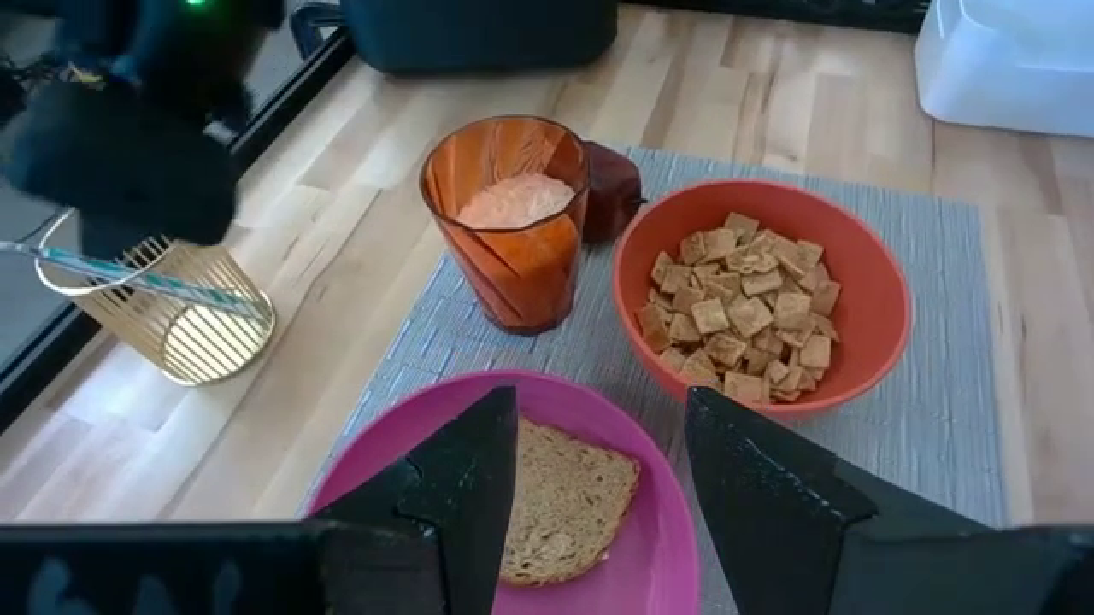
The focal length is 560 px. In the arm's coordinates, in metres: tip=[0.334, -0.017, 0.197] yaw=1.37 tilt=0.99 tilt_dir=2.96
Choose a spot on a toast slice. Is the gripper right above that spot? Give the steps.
Toast slice: at (564, 503)
Where the gripper would land: (587, 593)
Offset right in the picture ~ -0.010 m
Offset up in the picture ~ 0.039 m
Picture right, in the arm's axes = (cos(yaw), sin(yaw)) = (cos(1.37), sin(1.37)) = (0.199, 0.980)
Picture up, in the arm's axes = (-sin(yaw), cos(yaw)) = (-0.980, 0.199)
Move = offset right * picture right + offset up * picture up = -0.010 * (0.199, 0.980) + 0.039 * (-0.980, 0.199) = (-0.040, -0.002) m
Target = tip + move = (0.334, -0.017) + (-0.040, -0.002) = (0.294, -0.019) m
Length of the move = sqrt((-0.040)**2 + (-0.002)**2) = 0.040 m
Lined up (within 0.02 m)? 0.040 >= 0.02, so no
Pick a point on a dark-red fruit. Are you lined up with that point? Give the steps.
Dark-red fruit: at (611, 180)
Where the gripper would land: (587, 593)
Offset right in the picture ~ 0.024 m
Offset up in the picture ~ 0.241 m
Picture right, in the arm's axes = (cos(yaw), sin(yaw)) = (cos(1.37), sin(1.37)) = (0.199, 0.980)
Picture up, in the arm's axes = (-sin(yaw), cos(yaw)) = (-0.980, 0.199)
Move = offset right * picture right + offset up * picture up = 0.024 * (0.199, 0.980) + 0.241 * (-0.980, 0.199) = (-0.231, 0.071) m
Target = tip + move = (0.334, -0.017) + (-0.231, 0.071) = (0.103, 0.054) m
Length of the move = sqrt((-0.231)**2 + 0.071**2) = 0.242 m
Lined up (within 0.02 m)? 0.242 >= 0.02, so no
